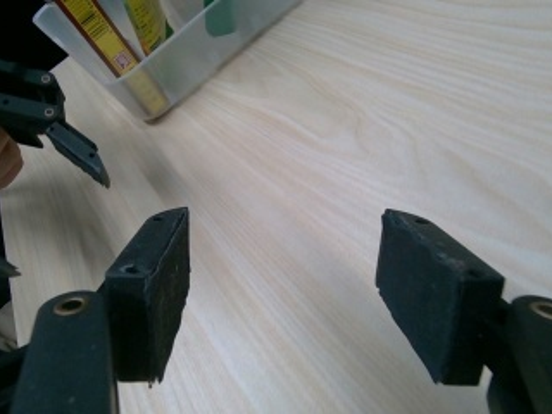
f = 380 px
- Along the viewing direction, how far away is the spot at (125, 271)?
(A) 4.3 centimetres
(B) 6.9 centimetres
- (B) 6.9 centimetres
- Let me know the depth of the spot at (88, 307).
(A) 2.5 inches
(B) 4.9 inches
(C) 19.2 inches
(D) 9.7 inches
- (A) 2.5 inches
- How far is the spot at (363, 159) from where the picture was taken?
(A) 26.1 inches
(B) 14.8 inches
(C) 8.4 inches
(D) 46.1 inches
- (C) 8.4 inches
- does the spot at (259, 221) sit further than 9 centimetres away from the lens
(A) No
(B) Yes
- (B) Yes
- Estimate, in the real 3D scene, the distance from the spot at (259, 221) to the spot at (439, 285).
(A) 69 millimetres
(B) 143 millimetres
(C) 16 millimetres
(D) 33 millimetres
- (B) 143 millimetres
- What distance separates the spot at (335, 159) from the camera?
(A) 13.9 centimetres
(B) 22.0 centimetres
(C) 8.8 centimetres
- (B) 22.0 centimetres
